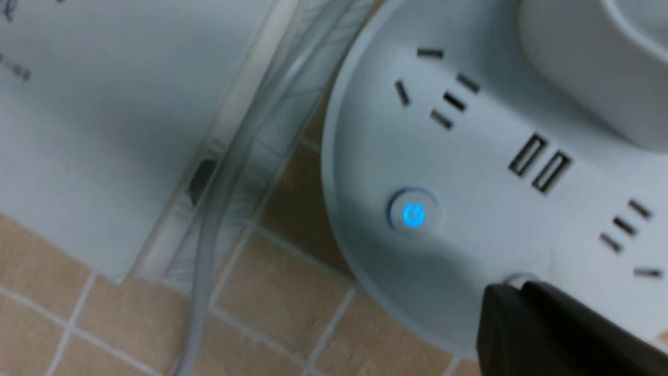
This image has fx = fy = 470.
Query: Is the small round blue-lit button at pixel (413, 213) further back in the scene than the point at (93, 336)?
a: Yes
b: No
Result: b
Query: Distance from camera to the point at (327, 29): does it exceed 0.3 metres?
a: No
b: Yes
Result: a
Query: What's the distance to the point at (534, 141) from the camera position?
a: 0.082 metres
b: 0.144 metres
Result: b
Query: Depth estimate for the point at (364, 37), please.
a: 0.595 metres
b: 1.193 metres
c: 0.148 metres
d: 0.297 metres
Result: c
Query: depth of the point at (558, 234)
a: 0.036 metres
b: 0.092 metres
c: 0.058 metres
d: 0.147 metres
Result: d
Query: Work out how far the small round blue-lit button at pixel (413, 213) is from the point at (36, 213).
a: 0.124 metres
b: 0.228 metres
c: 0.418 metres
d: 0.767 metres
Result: a
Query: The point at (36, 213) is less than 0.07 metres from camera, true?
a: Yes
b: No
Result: b
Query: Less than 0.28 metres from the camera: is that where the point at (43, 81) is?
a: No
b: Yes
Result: b
